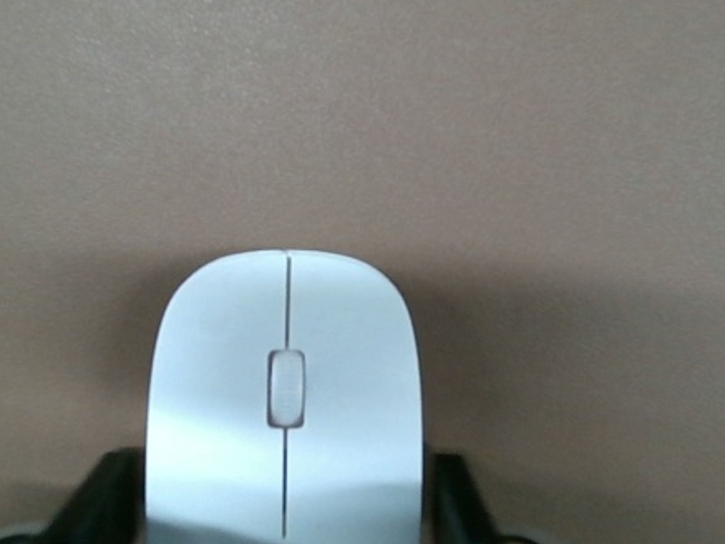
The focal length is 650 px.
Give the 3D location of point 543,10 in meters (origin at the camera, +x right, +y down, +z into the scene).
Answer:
(0.041, -0.059, 0.145)

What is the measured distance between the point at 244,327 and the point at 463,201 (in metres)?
0.06

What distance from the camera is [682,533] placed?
16.9 centimetres

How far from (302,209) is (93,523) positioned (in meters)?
0.08

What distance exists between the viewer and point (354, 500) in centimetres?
14.0

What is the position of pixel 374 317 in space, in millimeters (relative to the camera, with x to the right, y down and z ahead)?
(2, 10, 143)

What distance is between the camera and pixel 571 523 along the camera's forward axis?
166mm

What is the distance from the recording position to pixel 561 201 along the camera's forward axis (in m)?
0.15

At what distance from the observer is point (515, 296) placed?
6.10 inches

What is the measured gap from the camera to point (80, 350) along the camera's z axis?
0.15 m

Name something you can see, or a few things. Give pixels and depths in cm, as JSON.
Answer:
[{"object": "white mouse", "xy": [284, 412], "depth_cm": 13.6}]

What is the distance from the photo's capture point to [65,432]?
15.0 cm

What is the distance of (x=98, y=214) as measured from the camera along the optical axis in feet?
0.47

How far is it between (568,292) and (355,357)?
0.05m

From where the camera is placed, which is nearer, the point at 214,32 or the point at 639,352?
the point at 214,32

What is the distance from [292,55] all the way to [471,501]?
102 mm

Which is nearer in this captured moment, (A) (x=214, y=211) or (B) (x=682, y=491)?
(A) (x=214, y=211)
